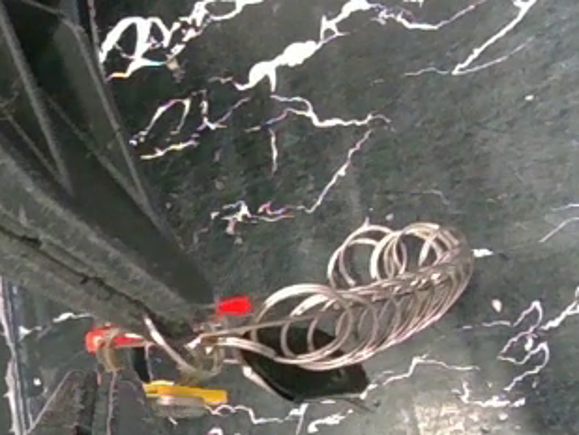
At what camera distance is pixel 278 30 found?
32.9cm

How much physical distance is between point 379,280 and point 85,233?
0.513ft

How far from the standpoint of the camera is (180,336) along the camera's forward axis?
0.537 feet

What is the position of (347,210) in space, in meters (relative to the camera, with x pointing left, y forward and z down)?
(-0.019, 0.303, -0.002)

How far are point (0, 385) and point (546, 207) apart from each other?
0.243 meters

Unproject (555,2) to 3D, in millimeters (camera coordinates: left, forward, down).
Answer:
(-83, 286, -68)

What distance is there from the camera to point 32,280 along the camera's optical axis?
150 millimetres

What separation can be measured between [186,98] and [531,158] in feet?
0.452

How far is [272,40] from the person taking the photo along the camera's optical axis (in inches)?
12.95

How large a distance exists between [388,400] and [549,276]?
6.5 centimetres

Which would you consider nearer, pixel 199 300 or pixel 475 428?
pixel 199 300

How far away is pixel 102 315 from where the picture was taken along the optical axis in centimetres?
15.7

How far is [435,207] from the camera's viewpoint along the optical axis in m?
0.290

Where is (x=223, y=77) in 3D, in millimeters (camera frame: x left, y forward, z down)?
(28, 336, -56)

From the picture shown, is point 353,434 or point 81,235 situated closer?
point 81,235

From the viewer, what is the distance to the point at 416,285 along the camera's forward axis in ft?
0.909

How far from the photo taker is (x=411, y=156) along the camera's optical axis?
297 mm

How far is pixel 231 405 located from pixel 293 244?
2.60 inches

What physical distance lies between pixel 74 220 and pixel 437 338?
0.547 ft

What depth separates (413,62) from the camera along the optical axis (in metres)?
0.303
